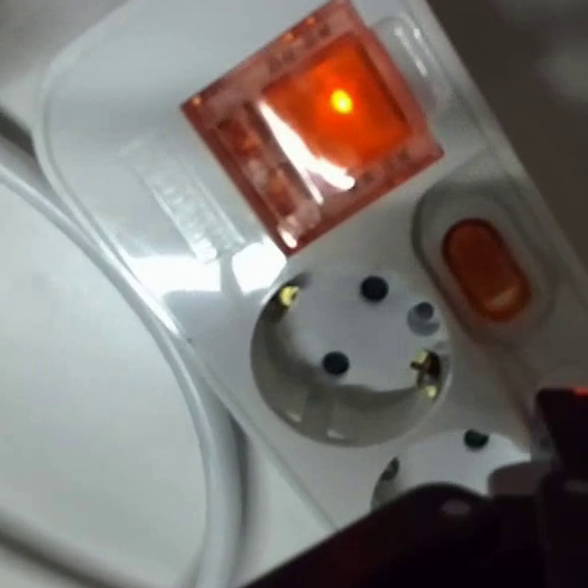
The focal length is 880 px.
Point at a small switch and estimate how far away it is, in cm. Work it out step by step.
Location: (485, 269)
Edges: (456, 225), (514, 318)
Size in pixels = √((514 − 456)² + (318 − 225)²) = 110 px
Physical size ≈ 2.2 cm
Distance from the camera = focal length × physical size ÷ size in pixels = 880 × 2.2 ÷ 110 = 17.6 cm
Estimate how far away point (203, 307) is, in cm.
16.8
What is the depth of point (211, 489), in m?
0.216
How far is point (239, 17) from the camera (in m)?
0.148
